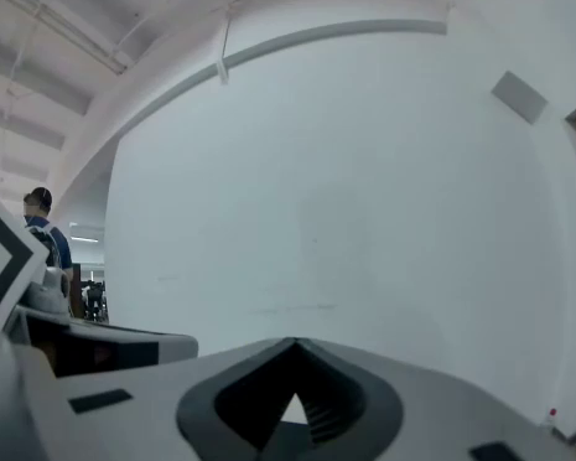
Ranking pixel (x=161, y=123) and pixel (x=193, y=134) by depth, the farther comes out as pixel (x=161, y=123).
The distance separating pixel (x=237, y=191) and pixel (x=393, y=322) is roughly 67.1 cm.
Comparing pixel (x=187, y=295) with pixel (x=393, y=322), the nearer to the camera is pixel (x=393, y=322).
From the viewpoint of this photo, pixel (x=143, y=198) is 86.5 cm away.
In camera coordinates, pixel (x=394, y=231) has a depth of 49.3 cm.
Between pixel (x=187, y=295) and pixel (x=161, y=123), the distance is 100.7 cm.
From the look of it, pixel (x=237, y=191) is 67.5 cm from the camera.
